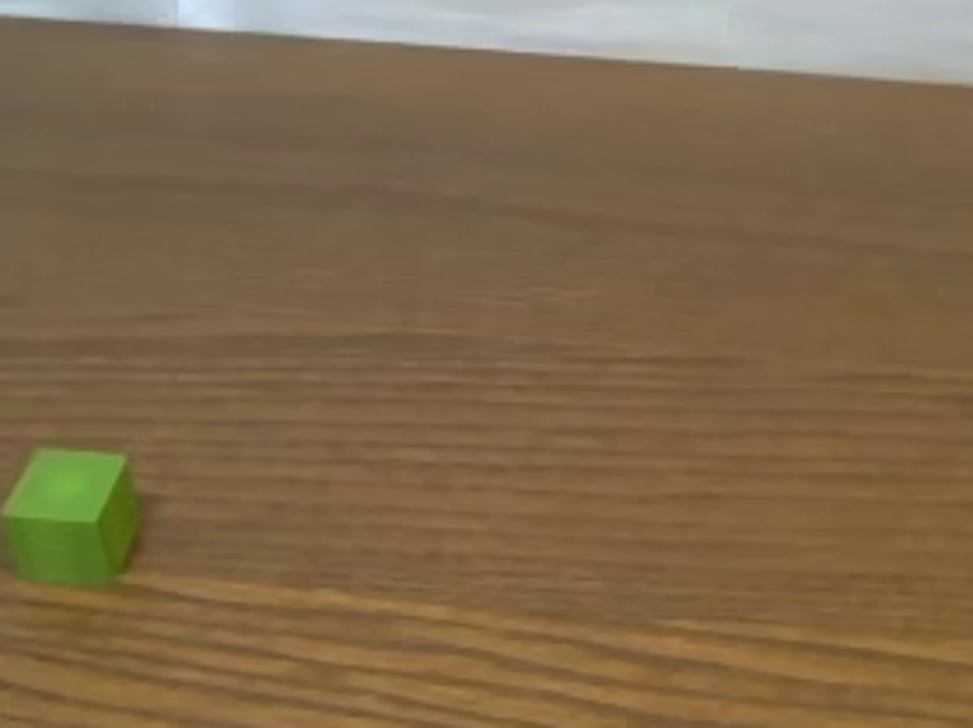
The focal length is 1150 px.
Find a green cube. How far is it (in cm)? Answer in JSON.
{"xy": [68, 519], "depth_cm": 31.0}
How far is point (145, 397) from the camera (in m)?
0.388
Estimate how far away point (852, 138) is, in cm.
57.9
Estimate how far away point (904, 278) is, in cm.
47.4
